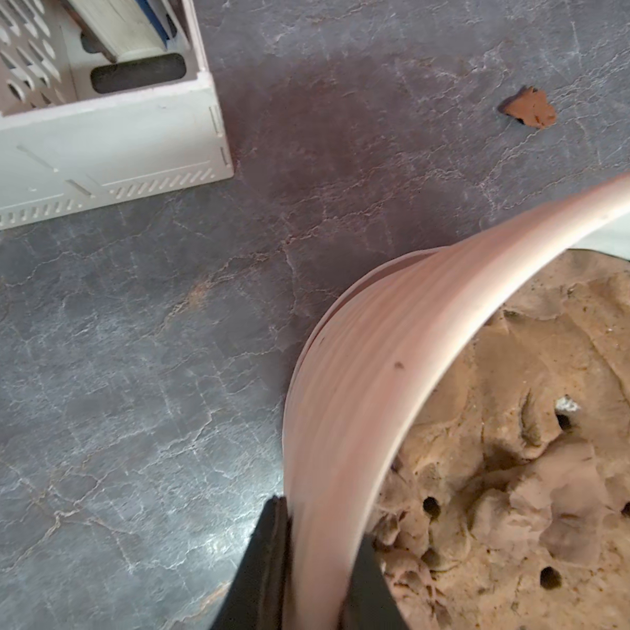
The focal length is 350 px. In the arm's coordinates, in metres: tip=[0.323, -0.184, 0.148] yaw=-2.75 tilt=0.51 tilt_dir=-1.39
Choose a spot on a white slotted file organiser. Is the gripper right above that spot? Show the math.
White slotted file organiser: pixel (27, 158)
Where the gripper would land: (309, 513)
Offset right in the picture ≈ -0.116 m
Offset up in the picture ≈ 0.116 m
Picture right, in the arm's axes = (cos(yaw), sin(yaw)) = (cos(-2.75), sin(-2.75)) = (-0.924, -0.382)
Picture up, in the arm's axes = (-sin(yaw), cos(yaw)) = (0.382, -0.924)
Move = offset right × picture right + offset up × picture up = -0.116 × (-0.924, -0.382) + 0.116 × (0.382, -0.924) = (0.151, -0.063) m
Target = tip + move = (0.323, -0.184) + (0.151, -0.063) = (0.474, -0.247) m
Length of the move = √(0.151² + (-0.063)²) = 0.164 m
Lined up (within 0.02 m)? 0.164 ≥ 0.02, so no
